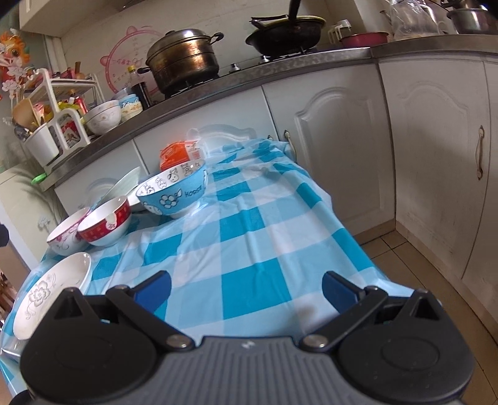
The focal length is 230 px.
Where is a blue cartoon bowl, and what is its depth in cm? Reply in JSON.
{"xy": [171, 193], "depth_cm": 30.3}
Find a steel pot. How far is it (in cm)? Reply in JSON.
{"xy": [180, 61], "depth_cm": 64.3}
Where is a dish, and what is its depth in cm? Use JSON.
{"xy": [106, 224], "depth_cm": 31.9}
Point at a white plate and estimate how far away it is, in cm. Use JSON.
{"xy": [71, 272], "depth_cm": 28.9}
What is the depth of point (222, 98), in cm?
58.5
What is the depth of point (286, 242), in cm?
22.6
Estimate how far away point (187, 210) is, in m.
0.340
